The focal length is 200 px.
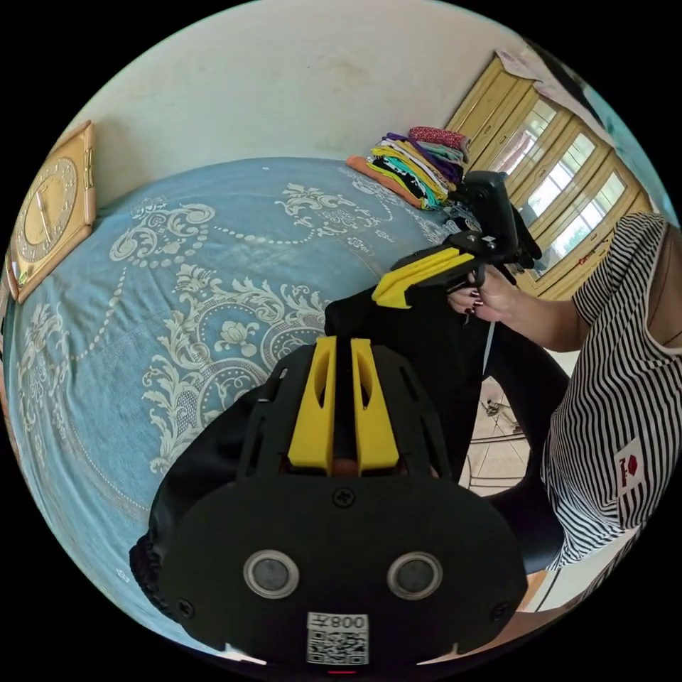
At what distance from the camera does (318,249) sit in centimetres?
44.6

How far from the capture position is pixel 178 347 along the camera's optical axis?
0.800 feet

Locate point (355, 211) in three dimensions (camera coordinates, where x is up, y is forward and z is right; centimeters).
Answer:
(47.8, 60.8, 3.6)

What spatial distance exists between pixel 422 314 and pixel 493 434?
154.1cm

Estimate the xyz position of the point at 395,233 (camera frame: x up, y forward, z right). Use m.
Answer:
(0.402, 0.625, 0.176)

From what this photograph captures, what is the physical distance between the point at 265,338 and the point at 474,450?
1558mm

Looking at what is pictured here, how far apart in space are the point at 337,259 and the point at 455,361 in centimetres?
35.7

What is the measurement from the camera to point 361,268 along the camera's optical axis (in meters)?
0.464

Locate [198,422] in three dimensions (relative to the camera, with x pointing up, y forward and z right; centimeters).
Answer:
(-10.2, 21.7, -20.0)

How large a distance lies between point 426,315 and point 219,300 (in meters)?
0.418

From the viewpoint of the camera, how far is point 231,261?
0.346 m

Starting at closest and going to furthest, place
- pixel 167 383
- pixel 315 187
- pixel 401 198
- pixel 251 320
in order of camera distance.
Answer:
pixel 167 383
pixel 251 320
pixel 315 187
pixel 401 198

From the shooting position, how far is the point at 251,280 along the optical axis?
34.2 centimetres

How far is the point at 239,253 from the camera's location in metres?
0.359

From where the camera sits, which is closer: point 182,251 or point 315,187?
point 182,251

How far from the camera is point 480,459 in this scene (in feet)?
3.716

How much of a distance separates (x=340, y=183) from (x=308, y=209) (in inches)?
14.37

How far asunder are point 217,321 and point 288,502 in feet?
1.050

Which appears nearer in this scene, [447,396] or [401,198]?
[447,396]

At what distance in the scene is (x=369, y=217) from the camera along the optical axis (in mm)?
619

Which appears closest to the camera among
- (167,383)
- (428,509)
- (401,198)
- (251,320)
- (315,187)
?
(428,509)

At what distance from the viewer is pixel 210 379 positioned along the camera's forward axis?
0.246m
